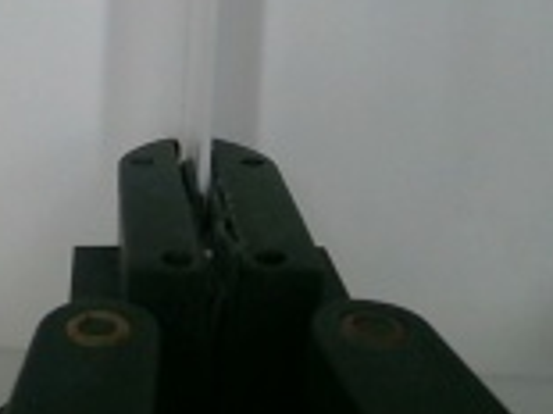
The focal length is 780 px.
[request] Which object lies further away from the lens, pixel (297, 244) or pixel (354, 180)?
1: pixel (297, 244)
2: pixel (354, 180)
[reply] 2
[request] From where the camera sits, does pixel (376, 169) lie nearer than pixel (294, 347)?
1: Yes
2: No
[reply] 2
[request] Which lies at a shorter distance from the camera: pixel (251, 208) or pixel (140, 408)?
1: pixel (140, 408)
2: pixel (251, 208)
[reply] 1
